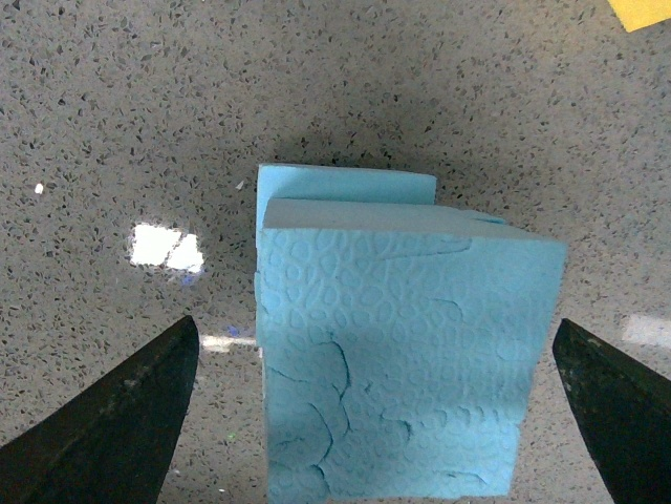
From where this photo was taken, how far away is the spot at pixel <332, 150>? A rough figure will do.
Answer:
Around 19cm.
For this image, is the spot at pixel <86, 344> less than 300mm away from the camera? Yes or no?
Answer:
Yes.
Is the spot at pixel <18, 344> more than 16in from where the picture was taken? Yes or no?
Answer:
No.
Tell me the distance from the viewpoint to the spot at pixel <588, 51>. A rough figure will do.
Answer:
Around 20cm.
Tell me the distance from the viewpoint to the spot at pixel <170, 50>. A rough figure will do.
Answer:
Around 17cm.
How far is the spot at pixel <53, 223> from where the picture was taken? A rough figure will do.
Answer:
Around 18cm.
